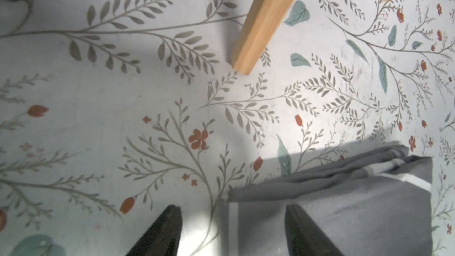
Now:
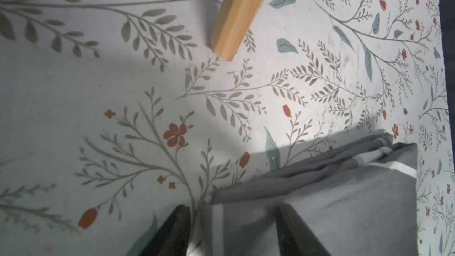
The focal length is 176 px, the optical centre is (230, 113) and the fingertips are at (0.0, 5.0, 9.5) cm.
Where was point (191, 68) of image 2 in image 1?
[213, 81]
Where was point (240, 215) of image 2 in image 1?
[253, 213]
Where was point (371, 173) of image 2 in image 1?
[381, 184]
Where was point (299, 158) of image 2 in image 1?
[310, 165]
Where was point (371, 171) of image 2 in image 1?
[380, 182]
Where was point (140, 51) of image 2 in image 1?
[172, 67]
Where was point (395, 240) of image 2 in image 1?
[407, 253]
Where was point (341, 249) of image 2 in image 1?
[349, 255]
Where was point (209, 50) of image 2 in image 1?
[229, 65]
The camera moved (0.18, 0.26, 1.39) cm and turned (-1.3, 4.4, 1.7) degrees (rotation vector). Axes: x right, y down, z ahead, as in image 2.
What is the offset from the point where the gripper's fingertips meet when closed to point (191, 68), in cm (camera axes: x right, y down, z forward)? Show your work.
Match in image 1: (213, 81)
Lens distortion: small
Without the rotation = (213, 81) rotated by (1.3, -4.4, -1.7) degrees = (198, 77)
Parallax in y = 77 - 68 = 9 px, too small to triangulate
Estimated depth ~ 10.5 cm
Right of the camera ~ -2.4 cm
Down from the camera ~ -2.5 cm
From the fingertips = (right, down, depth) - fingertips = (-2.4, -2.5, 10.5) - (0.0, 5.0, 9.5) = (-2.4, -7.5, 1.0) cm
If I closed now, would that point be between the fingertips? no
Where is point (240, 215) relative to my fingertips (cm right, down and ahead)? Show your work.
Match in image 1: (253, 213)
Lens distortion: small
Without the rotation = (253, 213) rotated by (1.3, -4.4, -1.7) degrees = (242, 207)
Parallax in y = 207 - 215 = -8 px, too small to triangulate
Estimated depth ~ 9.6 cm
Right of the camera ~ 0.5 cm
Down from the camera ~ 5.2 cm
From the fingertips = (right, down, depth) - fingertips = (0.5, 5.2, 9.6) - (0.0, 5.0, 9.5) = (0.5, 0.2, 0.1) cm
If I closed now, would that point be between the fingertips? yes
